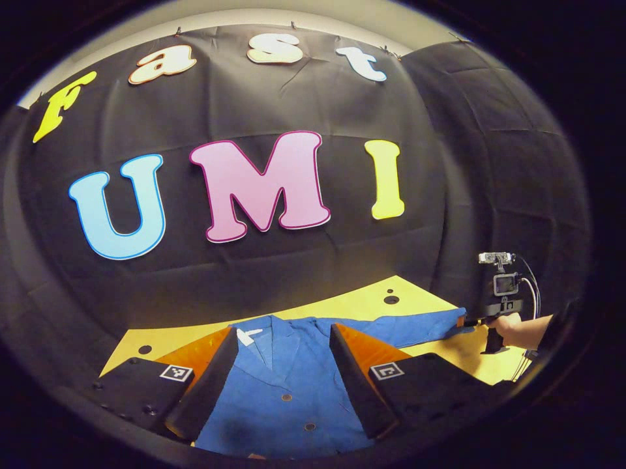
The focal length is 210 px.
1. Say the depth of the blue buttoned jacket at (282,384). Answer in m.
0.346 metres.
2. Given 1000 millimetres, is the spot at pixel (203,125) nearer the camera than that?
Yes.
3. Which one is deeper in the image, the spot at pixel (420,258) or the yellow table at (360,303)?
The spot at pixel (420,258).
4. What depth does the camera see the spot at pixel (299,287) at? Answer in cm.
64.5 centimetres.
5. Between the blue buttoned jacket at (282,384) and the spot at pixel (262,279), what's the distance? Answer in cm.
35.2 centimetres.
